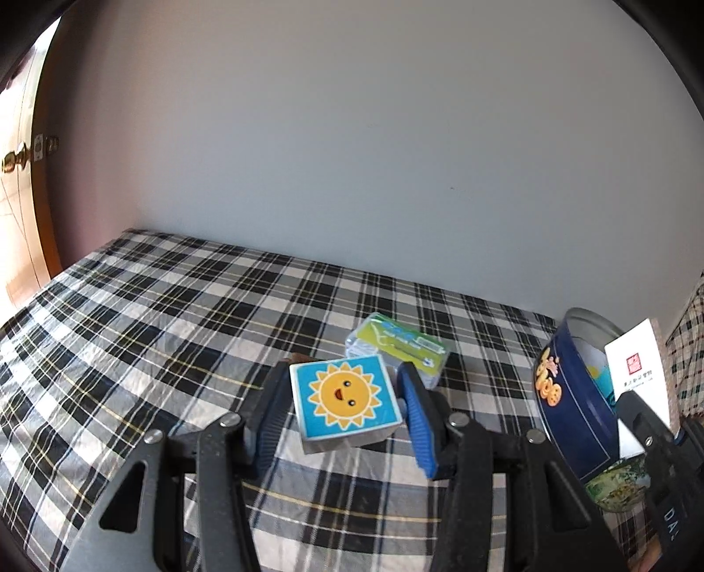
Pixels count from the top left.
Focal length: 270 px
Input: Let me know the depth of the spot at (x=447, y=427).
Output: ~0.074 metres
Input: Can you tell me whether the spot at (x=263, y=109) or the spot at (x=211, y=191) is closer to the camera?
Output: the spot at (x=263, y=109)
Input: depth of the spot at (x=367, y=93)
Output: ~0.247 metres
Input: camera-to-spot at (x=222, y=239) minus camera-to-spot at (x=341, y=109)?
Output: ~0.105 metres
